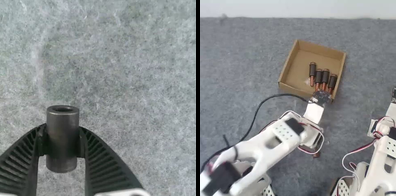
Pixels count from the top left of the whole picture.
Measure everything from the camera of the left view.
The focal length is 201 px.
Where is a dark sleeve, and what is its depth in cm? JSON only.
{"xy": [62, 122], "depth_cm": 11.6}
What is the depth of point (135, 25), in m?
0.157
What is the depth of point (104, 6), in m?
0.155
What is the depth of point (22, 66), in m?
0.157
